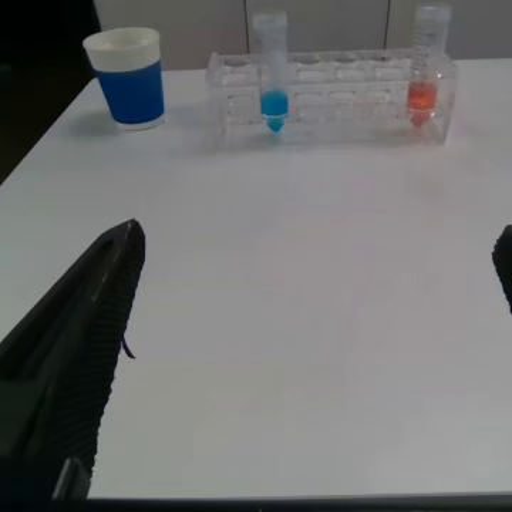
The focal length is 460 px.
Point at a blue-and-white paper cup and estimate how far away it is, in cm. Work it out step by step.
Location: (121, 49)
Edges: (120, 29), (127, 128)
Apparent size = sqrt((127 - 120)^2 + (128 - 29)^2) = 99 px
Physical size: about 10.6 cm
Depth = focal length * physical size / apparent size = 460 * 10.6 / 99 = 49.3 cm
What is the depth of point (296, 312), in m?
0.302
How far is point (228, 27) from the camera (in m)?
1.269
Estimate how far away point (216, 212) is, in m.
0.391
